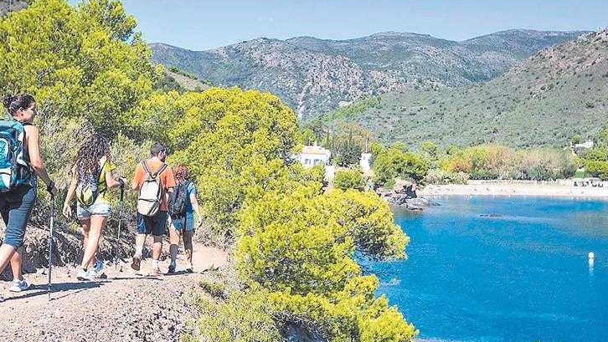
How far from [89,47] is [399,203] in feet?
190

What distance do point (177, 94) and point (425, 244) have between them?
28.1m

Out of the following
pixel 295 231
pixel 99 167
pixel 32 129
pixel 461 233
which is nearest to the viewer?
pixel 32 129

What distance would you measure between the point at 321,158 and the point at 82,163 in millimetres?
63442

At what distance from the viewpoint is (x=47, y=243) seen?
8.76m

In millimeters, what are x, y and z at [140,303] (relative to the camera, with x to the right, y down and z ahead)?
(-2077, 1689, 7307)

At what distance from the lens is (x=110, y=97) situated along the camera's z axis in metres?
15.8

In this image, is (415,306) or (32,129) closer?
(32,129)

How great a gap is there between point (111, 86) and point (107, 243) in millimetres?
6002

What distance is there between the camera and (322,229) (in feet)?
33.2

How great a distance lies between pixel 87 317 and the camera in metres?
6.28

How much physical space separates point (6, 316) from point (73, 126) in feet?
25.9

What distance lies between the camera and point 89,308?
656 cm

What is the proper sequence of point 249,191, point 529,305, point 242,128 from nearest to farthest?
point 249,191 < point 242,128 < point 529,305

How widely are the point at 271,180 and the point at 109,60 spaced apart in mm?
6333

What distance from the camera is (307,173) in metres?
21.1

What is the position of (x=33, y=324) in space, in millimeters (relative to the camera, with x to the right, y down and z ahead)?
(-2664, 1512, 5665)

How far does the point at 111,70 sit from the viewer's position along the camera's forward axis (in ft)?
53.5

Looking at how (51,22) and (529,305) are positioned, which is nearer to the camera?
(51,22)

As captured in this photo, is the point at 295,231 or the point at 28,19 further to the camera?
the point at 28,19

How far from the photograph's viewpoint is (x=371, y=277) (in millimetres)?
13097

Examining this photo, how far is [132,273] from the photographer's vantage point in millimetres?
9770

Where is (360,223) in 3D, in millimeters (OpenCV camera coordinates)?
(2105, 1968, 21625)
